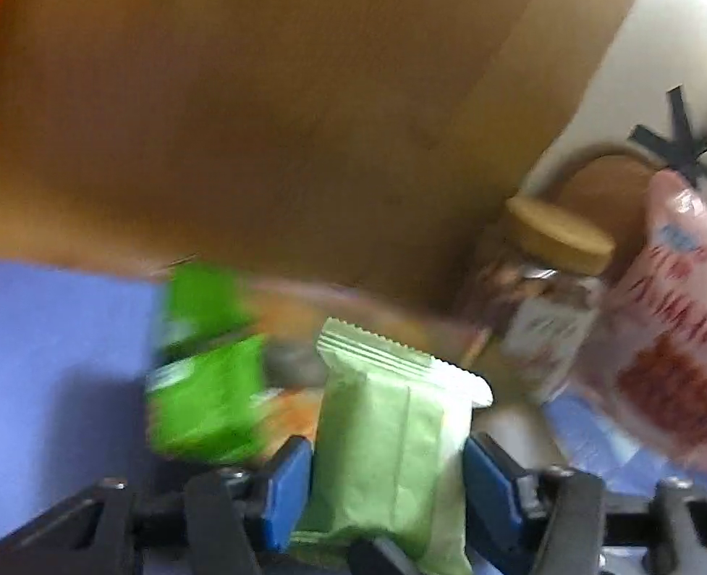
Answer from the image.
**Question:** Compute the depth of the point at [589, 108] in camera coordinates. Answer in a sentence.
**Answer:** From where the picture was taken, the point at [589, 108] is about 15.5in away.

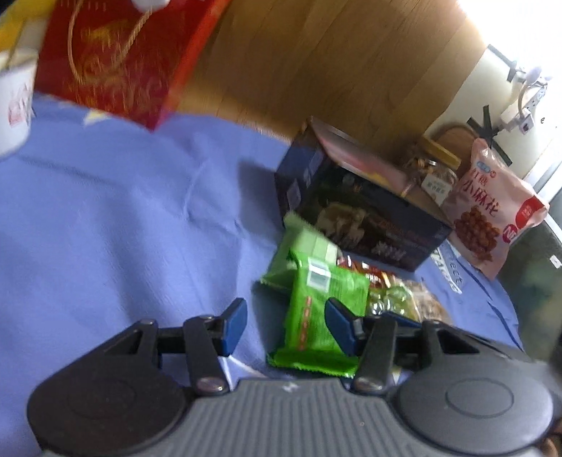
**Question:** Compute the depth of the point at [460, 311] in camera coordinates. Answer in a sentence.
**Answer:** From where the picture was taken, the point at [460, 311] is about 12.2in away.

